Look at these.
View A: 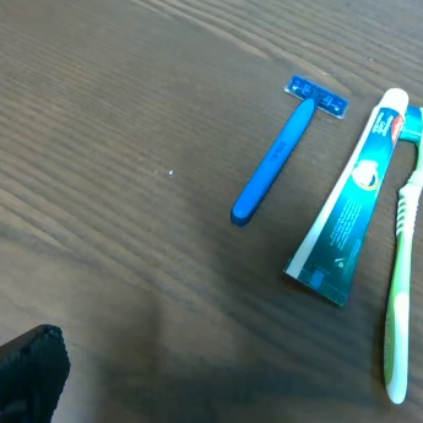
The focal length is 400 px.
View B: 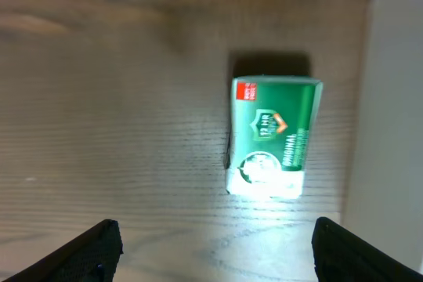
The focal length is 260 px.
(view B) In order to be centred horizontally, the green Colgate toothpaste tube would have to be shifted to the left.
